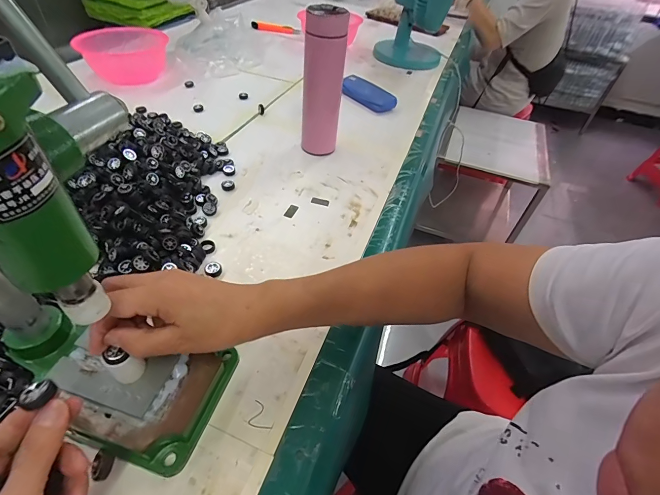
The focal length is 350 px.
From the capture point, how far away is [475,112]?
1.568 m

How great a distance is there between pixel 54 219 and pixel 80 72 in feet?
2.543

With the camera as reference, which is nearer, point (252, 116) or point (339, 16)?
point (339, 16)

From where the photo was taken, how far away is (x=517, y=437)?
26.3 centimetres

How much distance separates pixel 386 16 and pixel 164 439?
1563mm

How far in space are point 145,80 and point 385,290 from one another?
80.6 cm

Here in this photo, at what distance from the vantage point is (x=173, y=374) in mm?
301

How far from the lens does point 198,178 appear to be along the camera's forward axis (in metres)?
0.532

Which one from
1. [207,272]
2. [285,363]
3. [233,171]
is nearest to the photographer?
[285,363]

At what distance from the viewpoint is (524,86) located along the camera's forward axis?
62.47 inches

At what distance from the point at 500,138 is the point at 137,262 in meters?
1.393

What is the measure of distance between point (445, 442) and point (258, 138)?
56.9 centimetres

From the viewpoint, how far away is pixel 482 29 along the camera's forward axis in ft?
4.528

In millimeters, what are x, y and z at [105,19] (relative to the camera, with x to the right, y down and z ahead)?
(-1236, -1252, 1869)

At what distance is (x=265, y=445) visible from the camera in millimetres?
303

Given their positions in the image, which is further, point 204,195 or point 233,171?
point 233,171

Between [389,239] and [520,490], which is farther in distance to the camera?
[389,239]

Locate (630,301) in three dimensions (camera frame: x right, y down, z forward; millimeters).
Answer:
(186, 34, 220)

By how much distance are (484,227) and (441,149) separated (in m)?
0.558

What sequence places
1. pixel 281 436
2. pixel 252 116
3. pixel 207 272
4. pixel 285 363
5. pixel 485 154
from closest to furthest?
pixel 281 436
pixel 285 363
pixel 207 272
pixel 252 116
pixel 485 154

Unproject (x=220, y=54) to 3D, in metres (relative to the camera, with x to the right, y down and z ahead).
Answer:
(-0.273, -0.479, 0.854)

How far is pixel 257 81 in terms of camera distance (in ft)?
2.741

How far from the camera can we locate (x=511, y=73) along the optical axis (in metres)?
1.568
